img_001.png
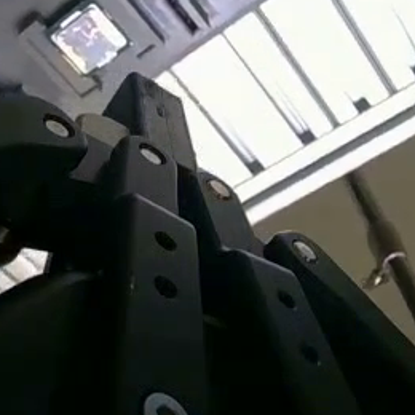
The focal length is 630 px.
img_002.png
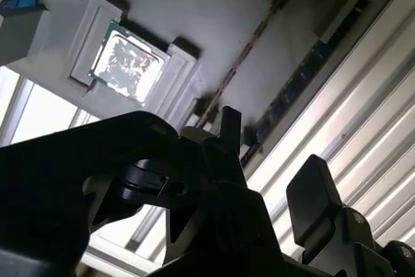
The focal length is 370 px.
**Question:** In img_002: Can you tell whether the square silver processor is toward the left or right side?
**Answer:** Left

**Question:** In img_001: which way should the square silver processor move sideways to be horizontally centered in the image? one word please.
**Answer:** Right

